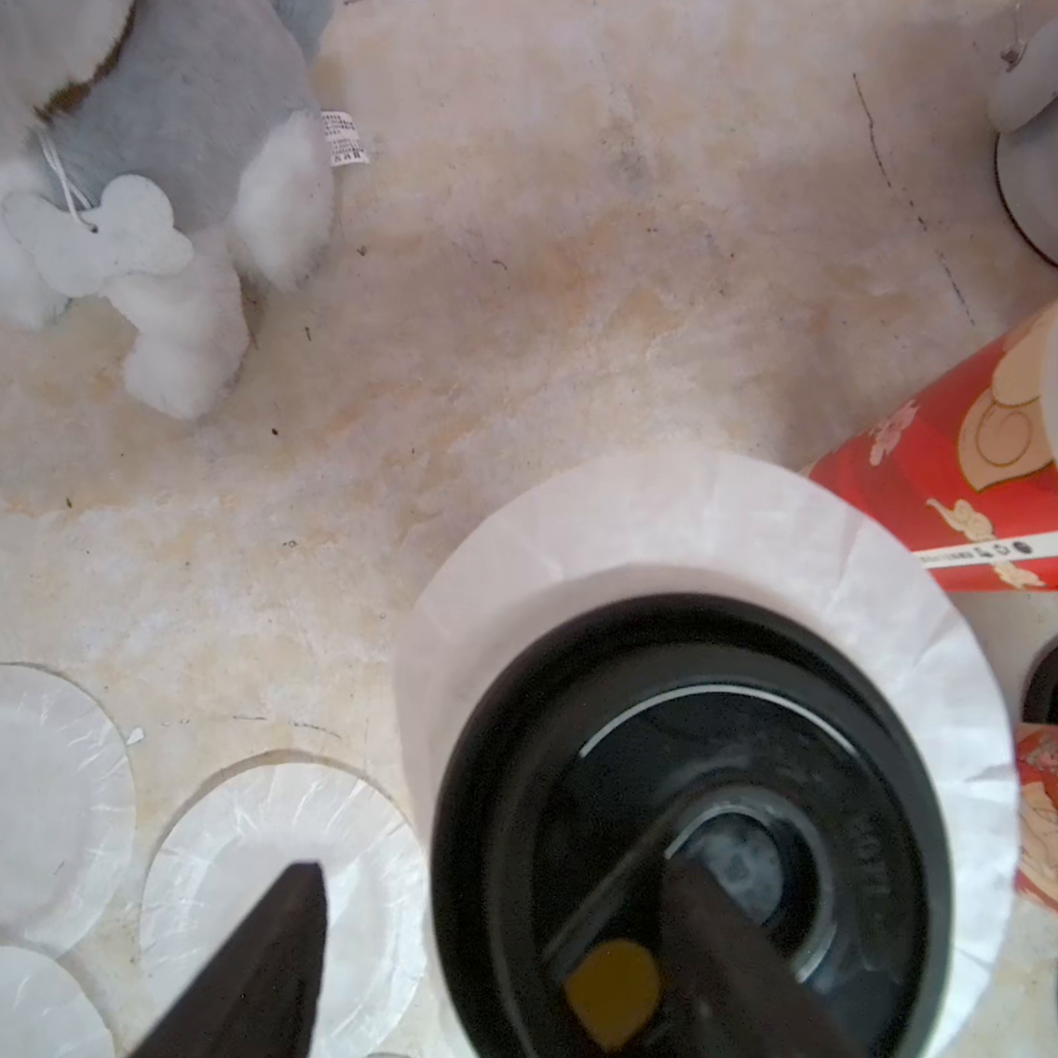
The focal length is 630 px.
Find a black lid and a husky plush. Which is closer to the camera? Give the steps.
Black lid: pixel (682, 730), depth ≈ 9.9 cm
Husky plush: pixel (36, 94), depth ≈ 16.2 cm
Depths: 9.9 < 16.2
Closer: black lid
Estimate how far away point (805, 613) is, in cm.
12.1
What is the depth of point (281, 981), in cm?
7.7
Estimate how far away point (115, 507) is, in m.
0.285
